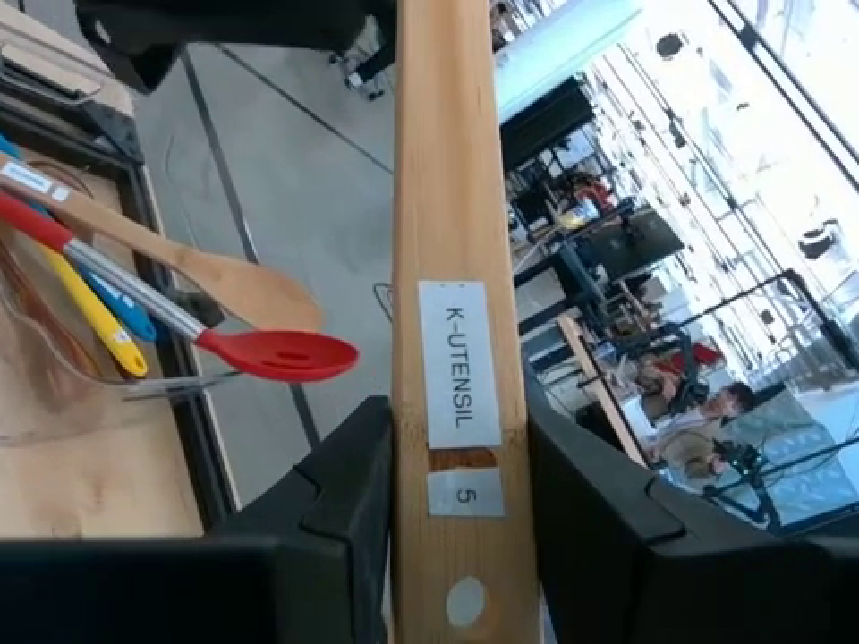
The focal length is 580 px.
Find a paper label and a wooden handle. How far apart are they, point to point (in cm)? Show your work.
Paper label: pixel (455, 303), depth ≈ 10.0 cm
Wooden handle: pixel (466, 600), depth ≈ 8.7 cm
Gap in the image plane ≈ 4.5 cm
Depth gap = 10.0 - 8.7 = 1.3 cm
Distance = sqrt(gap in the image plane^2 + depth gap^2) = sqrt(4.5^2 + 1.3^2) = 4.7 cm
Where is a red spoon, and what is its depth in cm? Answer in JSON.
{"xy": [290, 356], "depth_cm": 40.8}
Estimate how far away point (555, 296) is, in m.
3.61
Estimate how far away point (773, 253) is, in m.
3.87
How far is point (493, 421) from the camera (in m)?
0.09
